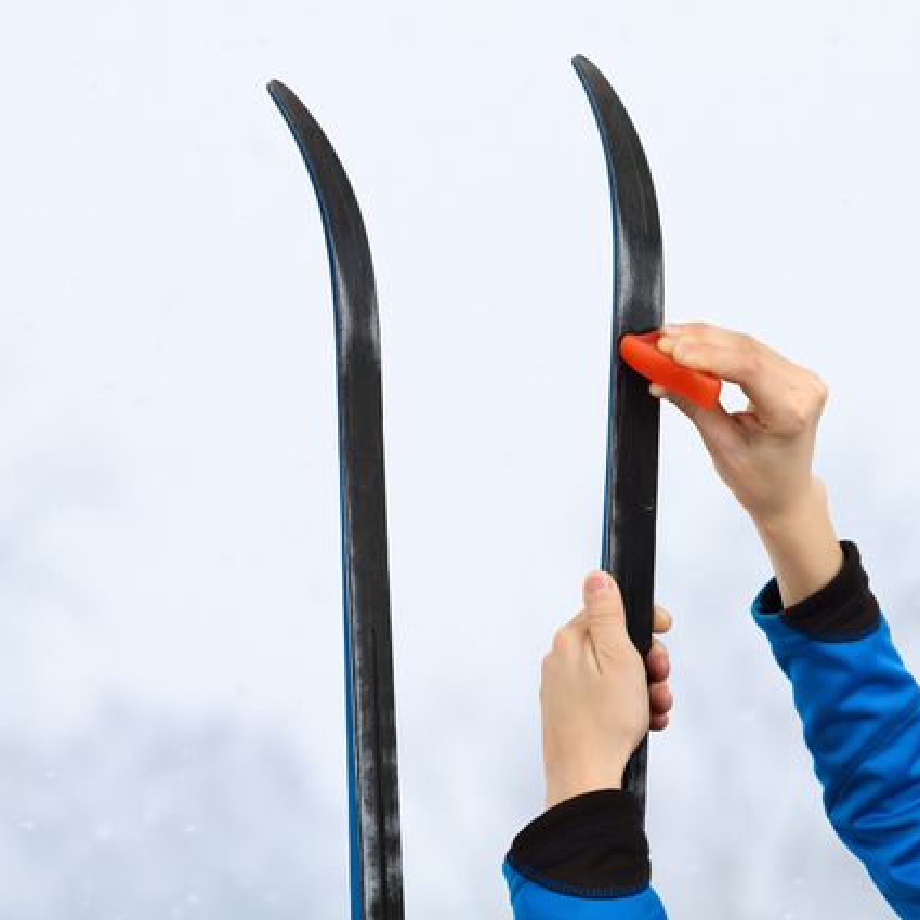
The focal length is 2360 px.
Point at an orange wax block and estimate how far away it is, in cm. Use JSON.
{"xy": [669, 371], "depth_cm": 220.8}
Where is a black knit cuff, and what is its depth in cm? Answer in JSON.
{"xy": [587, 847], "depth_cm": 203.7}
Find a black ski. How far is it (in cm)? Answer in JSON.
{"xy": [626, 382], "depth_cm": 234.8}
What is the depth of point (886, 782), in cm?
227.8
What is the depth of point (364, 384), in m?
2.372
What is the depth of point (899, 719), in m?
2.284
